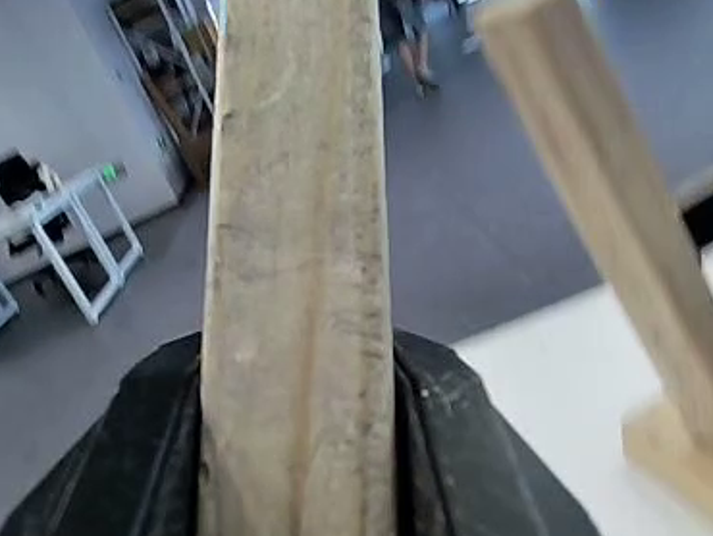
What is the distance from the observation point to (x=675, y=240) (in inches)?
9.10

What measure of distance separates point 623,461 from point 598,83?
0.22 metres

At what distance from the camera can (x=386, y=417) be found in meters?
0.07

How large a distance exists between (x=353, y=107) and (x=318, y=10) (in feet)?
0.06

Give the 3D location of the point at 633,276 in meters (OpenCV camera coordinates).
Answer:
(0.112, 0.004, 0.245)

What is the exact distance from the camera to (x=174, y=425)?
0.06m

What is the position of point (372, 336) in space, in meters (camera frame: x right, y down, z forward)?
(0.002, 0.008, 0.072)

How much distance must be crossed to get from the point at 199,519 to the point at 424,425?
0.03 metres

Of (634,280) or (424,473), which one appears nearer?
(424,473)

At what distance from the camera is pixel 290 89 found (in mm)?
90

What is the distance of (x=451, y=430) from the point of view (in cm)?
6.3

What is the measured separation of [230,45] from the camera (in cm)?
9.3

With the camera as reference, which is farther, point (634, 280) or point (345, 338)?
point (634, 280)

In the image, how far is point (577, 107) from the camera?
21.0cm

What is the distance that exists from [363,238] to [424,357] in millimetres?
18

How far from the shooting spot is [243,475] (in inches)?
2.57

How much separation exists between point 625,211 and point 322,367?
0.616 ft

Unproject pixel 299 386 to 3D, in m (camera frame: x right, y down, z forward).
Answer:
(-0.007, 0.014, 0.069)

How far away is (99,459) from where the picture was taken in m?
0.06

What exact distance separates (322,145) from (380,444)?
43mm
